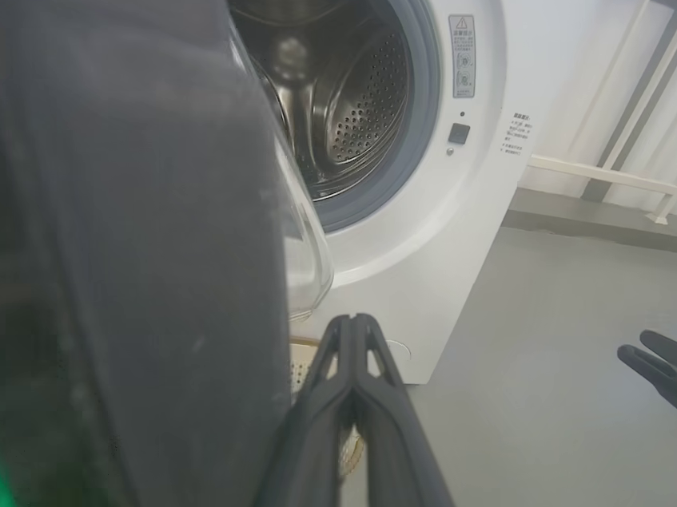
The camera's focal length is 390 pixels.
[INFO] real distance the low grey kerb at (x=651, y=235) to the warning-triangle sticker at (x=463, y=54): 52.2 in
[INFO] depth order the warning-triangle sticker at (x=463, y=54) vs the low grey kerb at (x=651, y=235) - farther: The low grey kerb
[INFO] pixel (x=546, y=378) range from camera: 30.8 in
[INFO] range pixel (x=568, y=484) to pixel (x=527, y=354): 10.8 in
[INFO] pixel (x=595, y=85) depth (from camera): 48.6 in
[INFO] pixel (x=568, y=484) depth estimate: 23.8 in
